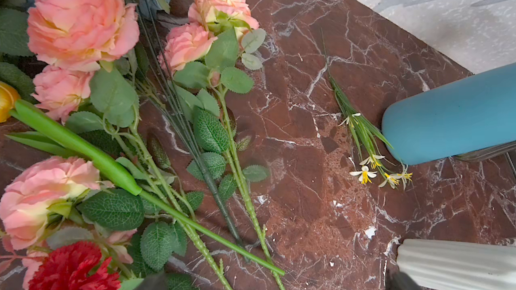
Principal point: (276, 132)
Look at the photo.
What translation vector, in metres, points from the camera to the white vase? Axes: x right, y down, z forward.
(0.234, 0.138, 0.283)
